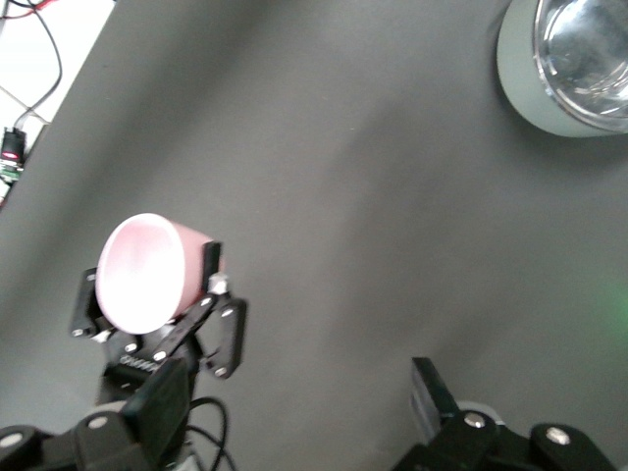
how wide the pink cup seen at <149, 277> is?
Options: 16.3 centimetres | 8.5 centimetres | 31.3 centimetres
8.5 centimetres
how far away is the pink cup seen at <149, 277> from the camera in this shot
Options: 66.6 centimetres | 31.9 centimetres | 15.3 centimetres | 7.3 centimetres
31.9 centimetres
